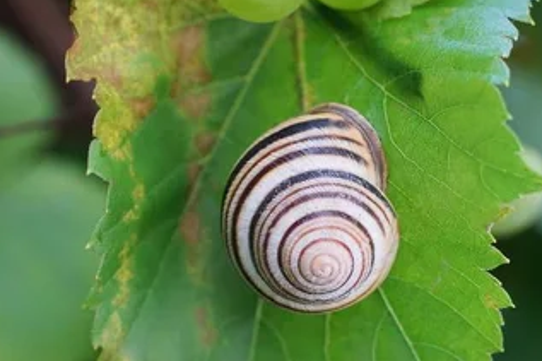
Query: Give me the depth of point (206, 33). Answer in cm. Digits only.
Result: 17.9
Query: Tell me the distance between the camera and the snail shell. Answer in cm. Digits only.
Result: 16.7
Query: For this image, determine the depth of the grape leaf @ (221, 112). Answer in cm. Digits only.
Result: 18.2
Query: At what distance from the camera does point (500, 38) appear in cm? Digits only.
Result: 16.5
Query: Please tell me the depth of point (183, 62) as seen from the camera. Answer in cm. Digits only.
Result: 17.8
